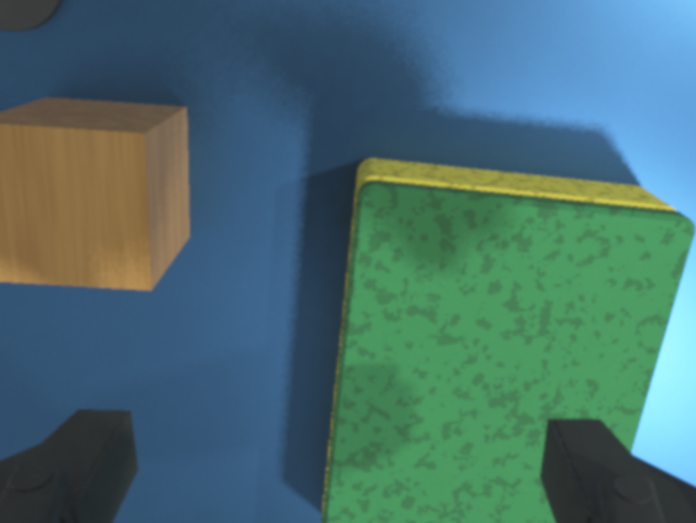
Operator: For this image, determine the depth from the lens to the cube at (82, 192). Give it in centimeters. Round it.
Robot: 12
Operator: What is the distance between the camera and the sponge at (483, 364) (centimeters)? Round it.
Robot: 14
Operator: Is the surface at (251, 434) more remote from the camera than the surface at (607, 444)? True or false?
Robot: True.
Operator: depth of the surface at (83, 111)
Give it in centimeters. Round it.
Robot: 14
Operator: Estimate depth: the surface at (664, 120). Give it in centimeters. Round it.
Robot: 15
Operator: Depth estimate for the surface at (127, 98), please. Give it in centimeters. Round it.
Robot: 15
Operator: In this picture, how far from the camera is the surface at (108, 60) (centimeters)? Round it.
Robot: 15
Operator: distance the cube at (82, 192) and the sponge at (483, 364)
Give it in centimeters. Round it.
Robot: 9
